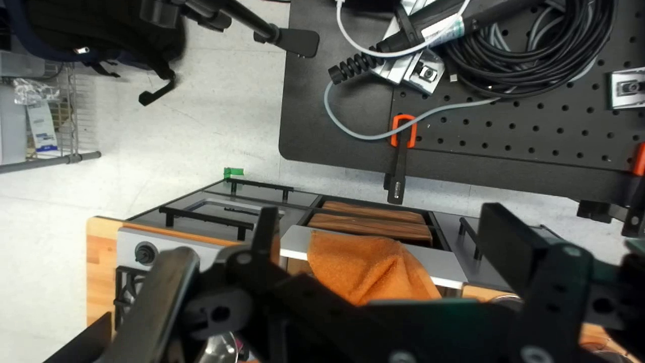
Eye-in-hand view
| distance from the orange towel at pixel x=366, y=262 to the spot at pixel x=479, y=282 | 20.3 cm. |
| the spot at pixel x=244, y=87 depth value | 120.0 cm. |
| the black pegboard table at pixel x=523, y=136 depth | 44.6 cm. |
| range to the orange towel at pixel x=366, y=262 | 69.3 cm. |
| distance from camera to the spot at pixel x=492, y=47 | 41.5 cm. |
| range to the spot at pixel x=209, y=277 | 11.1 cm. |
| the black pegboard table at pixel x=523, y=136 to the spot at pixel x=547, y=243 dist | 36.7 cm. |
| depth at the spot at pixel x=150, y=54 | 109.0 cm. |
